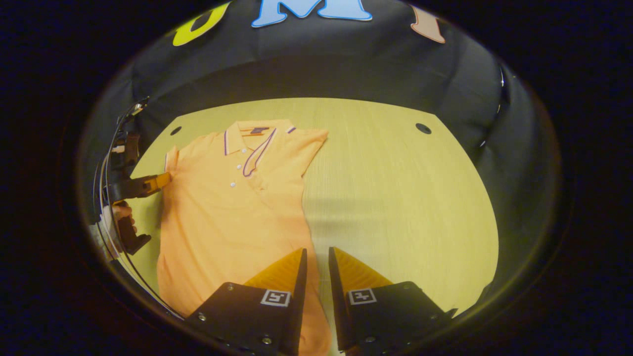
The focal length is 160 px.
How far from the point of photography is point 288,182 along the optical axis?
250mm

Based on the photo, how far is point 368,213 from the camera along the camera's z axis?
0.22 m

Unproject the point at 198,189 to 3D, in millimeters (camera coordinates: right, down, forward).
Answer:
(-226, 16, 241)

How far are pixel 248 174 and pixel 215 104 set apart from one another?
20.31 inches

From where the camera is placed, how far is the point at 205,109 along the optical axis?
49.0cm

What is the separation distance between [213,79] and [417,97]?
2.400 ft

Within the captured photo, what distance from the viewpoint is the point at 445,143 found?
334 mm

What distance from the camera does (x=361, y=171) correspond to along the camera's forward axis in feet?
0.90

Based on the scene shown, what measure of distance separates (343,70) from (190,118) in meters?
0.64

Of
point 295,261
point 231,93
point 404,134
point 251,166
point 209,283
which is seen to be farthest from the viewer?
point 231,93

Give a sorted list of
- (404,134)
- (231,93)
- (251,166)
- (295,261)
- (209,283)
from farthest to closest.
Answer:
(231,93)
(404,134)
(251,166)
(209,283)
(295,261)

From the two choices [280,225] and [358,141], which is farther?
[358,141]

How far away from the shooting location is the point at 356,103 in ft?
1.46

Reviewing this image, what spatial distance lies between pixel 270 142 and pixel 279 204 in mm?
149

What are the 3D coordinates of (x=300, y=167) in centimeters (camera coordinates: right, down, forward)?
(-2.8, -2.9, 27.0)

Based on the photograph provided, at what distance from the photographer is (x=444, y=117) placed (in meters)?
0.40

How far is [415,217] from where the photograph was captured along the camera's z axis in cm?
21.5

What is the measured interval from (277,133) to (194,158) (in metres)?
0.21

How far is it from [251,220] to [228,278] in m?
0.11

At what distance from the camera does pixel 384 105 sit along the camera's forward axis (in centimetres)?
44.5

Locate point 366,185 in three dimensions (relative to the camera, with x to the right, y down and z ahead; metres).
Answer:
(0.083, 0.007, 0.255)

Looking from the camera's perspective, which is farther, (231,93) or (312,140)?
(231,93)

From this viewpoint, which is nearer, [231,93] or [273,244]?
[273,244]
